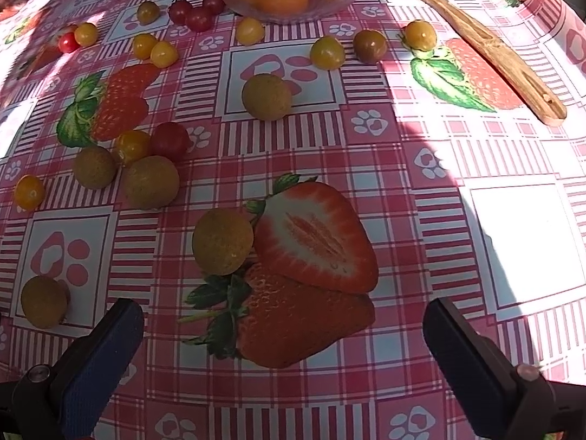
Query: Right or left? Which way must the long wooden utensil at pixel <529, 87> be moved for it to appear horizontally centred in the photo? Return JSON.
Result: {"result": "left"}
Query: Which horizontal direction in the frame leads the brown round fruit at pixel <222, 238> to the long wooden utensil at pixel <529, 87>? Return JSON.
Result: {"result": "right"}
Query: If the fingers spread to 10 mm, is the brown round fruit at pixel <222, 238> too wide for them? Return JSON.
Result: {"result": true}
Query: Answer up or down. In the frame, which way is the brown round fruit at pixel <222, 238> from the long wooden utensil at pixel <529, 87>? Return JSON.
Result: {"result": "down"}
